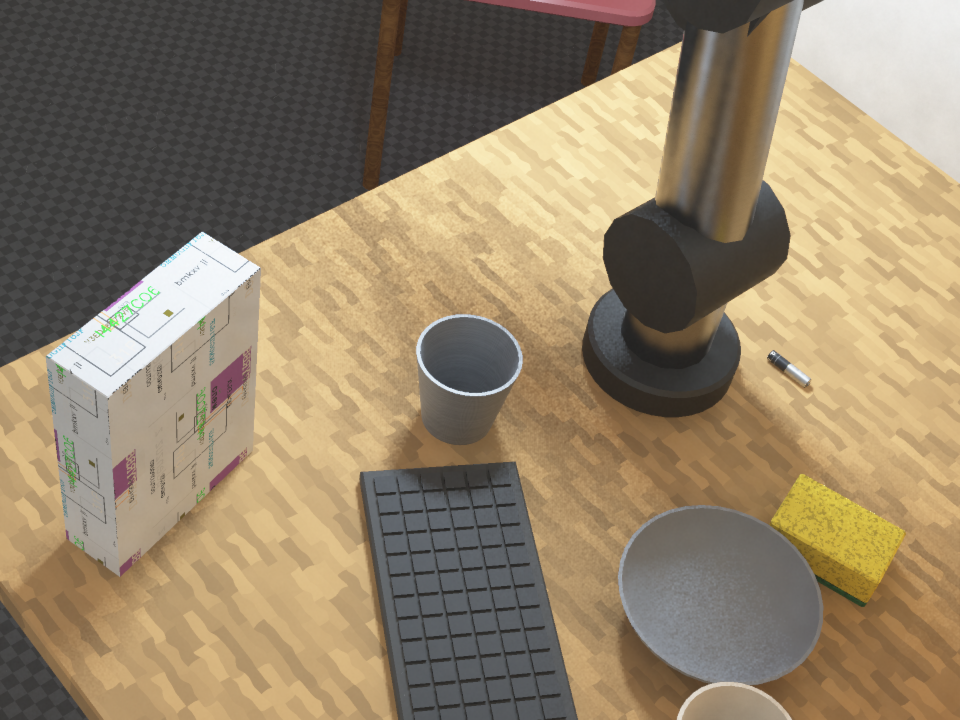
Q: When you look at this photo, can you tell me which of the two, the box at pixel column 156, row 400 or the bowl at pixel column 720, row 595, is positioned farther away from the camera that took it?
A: the bowl
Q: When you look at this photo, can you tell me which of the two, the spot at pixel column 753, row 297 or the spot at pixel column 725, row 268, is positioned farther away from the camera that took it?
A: the spot at pixel column 753, row 297
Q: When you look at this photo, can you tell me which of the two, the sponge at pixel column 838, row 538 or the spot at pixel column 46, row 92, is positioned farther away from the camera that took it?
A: the spot at pixel column 46, row 92
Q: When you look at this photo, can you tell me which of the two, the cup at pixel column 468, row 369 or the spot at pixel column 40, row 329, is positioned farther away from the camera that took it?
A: the spot at pixel column 40, row 329
